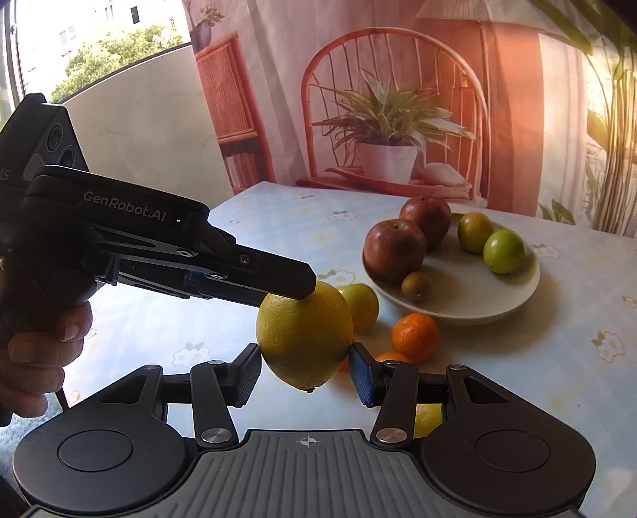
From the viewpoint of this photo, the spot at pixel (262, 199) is 599 mm away.
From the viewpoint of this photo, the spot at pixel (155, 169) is 973 mm away.
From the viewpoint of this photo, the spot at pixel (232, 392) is 91 mm away.
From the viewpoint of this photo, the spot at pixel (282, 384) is 235 mm away.
